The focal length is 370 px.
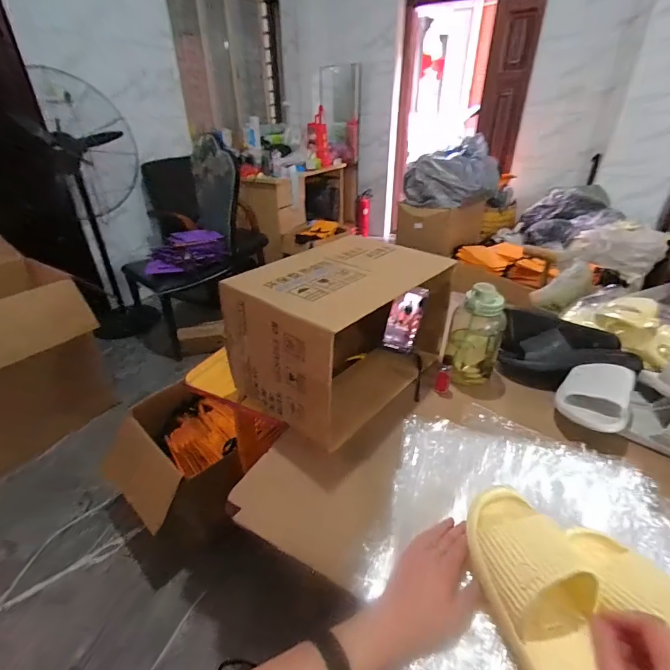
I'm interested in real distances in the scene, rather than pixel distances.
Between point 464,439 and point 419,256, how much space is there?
1.305 ft

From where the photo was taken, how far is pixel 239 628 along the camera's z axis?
997 millimetres

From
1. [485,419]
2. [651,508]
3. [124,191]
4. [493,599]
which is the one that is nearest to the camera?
[493,599]

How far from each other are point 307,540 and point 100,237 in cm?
213.8

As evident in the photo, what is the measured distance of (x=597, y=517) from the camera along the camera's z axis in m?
0.517

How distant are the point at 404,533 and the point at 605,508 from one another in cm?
28.5

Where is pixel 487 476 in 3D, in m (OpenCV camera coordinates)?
(0.236, 0.219, 0.576)

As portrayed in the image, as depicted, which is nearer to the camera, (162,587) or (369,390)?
(369,390)

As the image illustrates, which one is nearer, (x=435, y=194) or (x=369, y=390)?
(x=369, y=390)

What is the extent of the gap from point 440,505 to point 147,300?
2.256 meters

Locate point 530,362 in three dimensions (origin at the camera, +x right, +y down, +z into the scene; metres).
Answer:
(0.432, 0.062, 0.824)

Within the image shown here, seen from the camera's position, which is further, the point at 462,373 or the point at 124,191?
the point at 124,191

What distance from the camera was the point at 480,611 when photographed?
42.0 cm

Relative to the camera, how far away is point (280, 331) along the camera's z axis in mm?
614

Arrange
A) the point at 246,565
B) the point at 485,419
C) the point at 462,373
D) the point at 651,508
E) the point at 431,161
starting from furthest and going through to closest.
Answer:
the point at 431,161
the point at 246,565
the point at 462,373
the point at 485,419
the point at 651,508

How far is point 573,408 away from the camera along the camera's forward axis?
69.2cm

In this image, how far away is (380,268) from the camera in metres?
0.748

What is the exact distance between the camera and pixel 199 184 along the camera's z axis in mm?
2163

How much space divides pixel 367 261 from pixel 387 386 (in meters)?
0.267

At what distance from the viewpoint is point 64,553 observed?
46.58 inches

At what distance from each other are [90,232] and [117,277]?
0.273 m

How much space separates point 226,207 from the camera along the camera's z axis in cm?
214.5

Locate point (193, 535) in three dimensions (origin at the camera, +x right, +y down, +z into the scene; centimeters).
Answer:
(-42.7, 60.2, 111.9)
